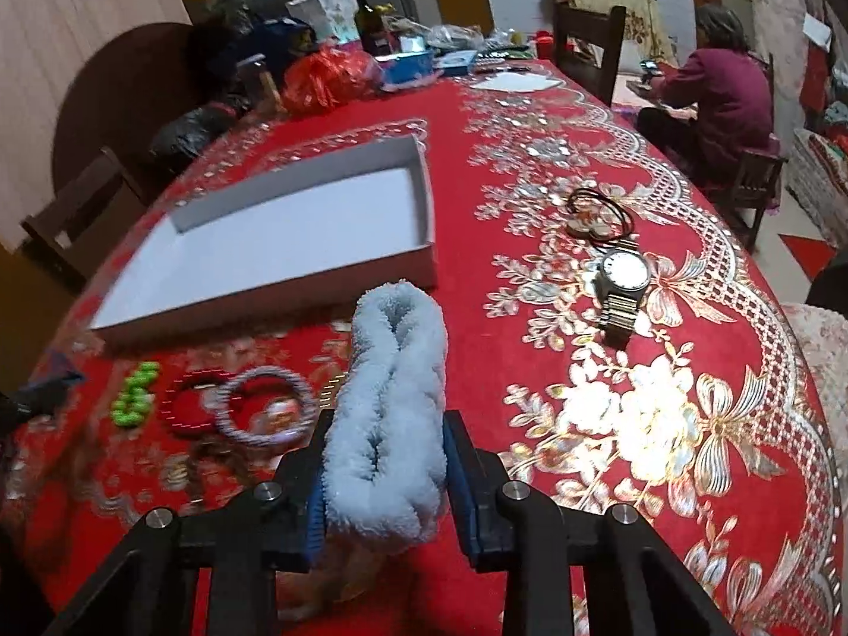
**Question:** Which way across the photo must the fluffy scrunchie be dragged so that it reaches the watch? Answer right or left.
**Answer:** right

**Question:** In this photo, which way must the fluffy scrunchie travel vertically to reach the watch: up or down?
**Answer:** up

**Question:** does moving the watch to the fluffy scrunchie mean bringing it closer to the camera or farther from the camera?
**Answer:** closer

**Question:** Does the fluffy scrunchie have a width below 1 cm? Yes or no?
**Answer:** no

